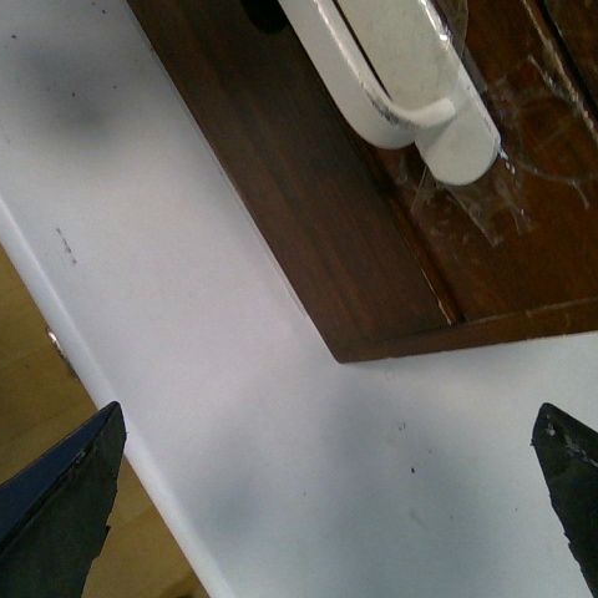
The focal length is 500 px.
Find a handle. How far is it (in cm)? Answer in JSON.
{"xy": [444, 117], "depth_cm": 15.4}
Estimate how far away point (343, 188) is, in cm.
21.9
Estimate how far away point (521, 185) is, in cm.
15.6
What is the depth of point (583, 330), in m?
0.164
